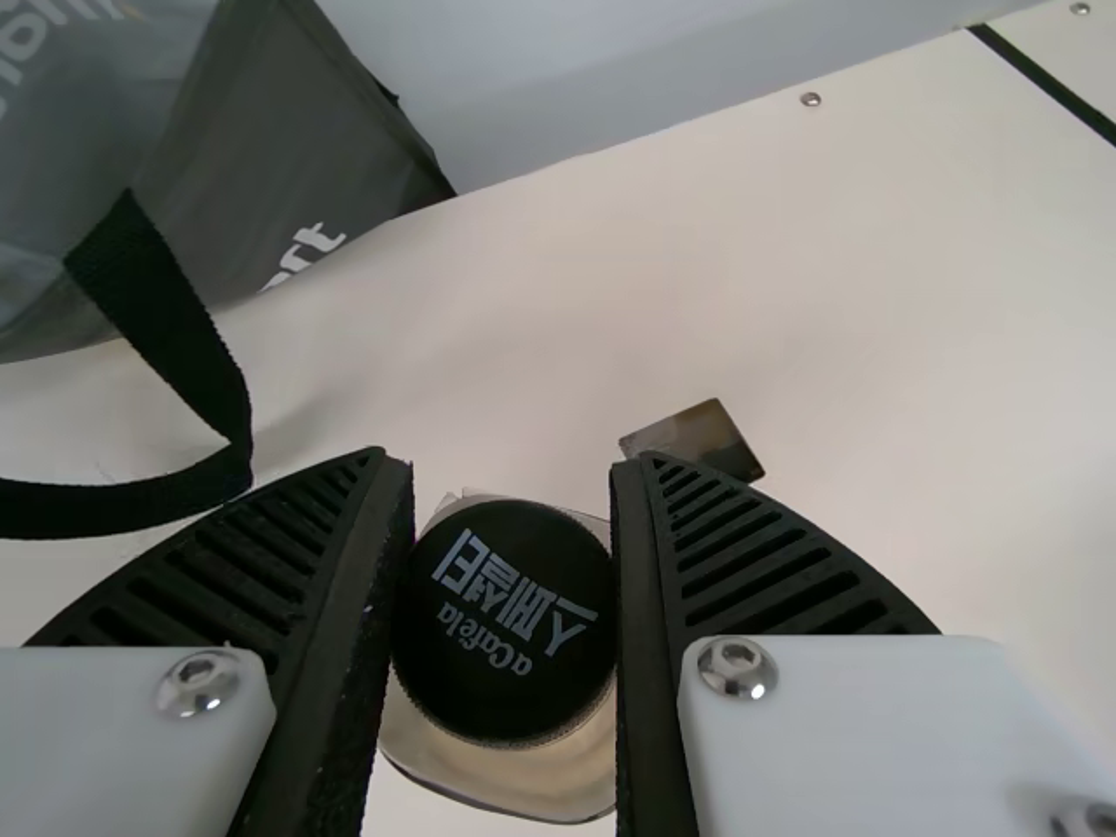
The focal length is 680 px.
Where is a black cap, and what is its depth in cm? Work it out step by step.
Location: (506, 600)
Endpoints: (503, 501), (503, 743)
Apparent size = 743 - 501 = 242 px
Actual size ~ 3.7 cm
Distance from the camera = focal length * actual size / apparent size = 680 * 3.7 / 242 = 10.4 cm
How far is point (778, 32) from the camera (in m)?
0.69
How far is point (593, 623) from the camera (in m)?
0.11
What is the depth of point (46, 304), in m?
0.20
